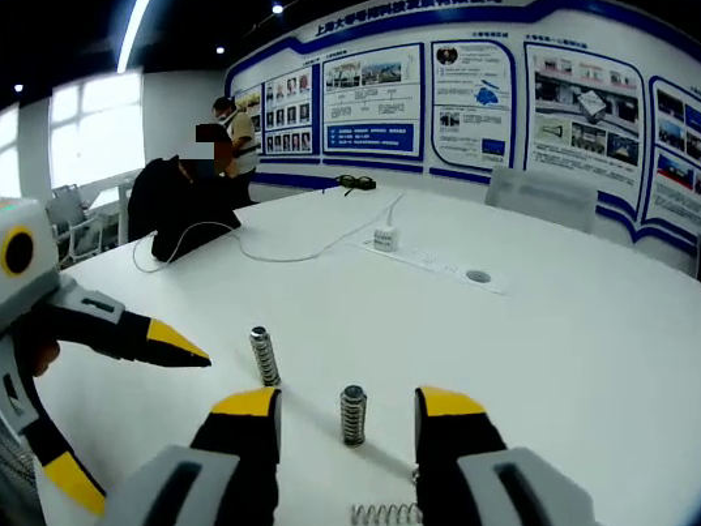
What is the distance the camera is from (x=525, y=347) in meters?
0.24

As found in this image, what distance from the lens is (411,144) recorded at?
2.15 meters

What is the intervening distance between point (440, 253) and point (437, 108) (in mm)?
1928

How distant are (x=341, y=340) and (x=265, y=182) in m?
3.90

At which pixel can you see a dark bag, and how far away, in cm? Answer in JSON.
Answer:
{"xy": [189, 213], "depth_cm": 48.9}

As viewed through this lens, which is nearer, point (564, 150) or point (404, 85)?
point (564, 150)

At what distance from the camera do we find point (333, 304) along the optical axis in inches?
12.96

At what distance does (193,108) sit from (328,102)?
2.76m

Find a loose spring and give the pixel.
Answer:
(387, 513)

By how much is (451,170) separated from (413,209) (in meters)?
1.51

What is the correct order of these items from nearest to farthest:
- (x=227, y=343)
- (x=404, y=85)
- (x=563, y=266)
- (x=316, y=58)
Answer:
(x=227, y=343) < (x=563, y=266) < (x=404, y=85) < (x=316, y=58)

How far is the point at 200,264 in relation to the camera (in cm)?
43.2

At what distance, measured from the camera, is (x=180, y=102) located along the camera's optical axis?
10.868 feet

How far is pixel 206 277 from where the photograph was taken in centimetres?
38.7

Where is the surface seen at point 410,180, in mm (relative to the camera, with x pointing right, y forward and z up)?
(528, 2300, 723)

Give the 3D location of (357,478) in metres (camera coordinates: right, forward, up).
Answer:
(0.004, 0.138, -0.140)

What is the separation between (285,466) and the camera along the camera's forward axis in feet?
0.47

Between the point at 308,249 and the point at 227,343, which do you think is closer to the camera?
the point at 227,343

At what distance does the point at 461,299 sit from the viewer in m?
0.34
